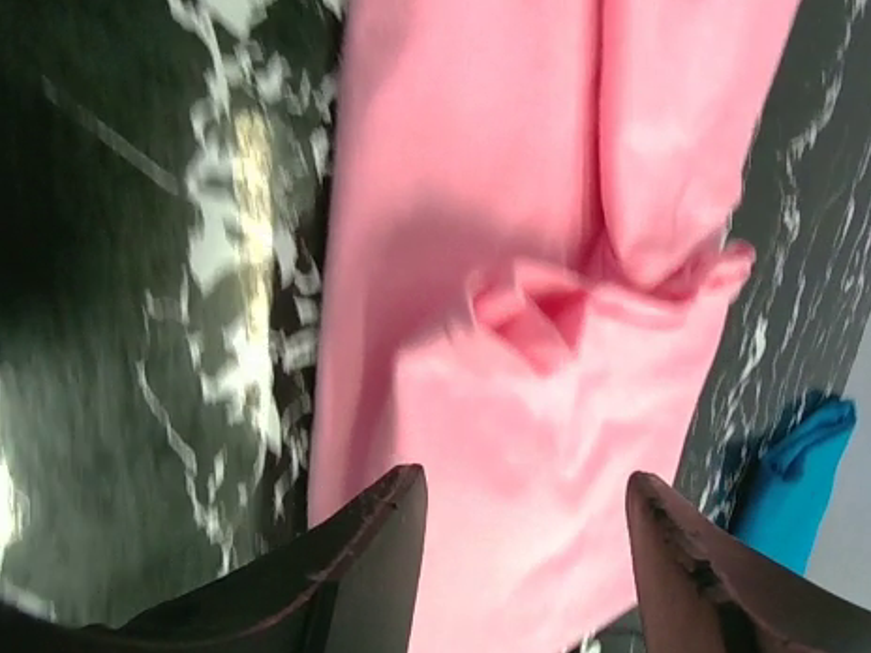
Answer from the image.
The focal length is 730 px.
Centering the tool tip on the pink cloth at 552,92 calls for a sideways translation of 0.6 centimetres to the right.
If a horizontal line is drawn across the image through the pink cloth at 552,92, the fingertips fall below it.
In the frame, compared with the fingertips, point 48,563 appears lower.
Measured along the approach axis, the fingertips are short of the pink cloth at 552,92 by 12.9 centimetres.
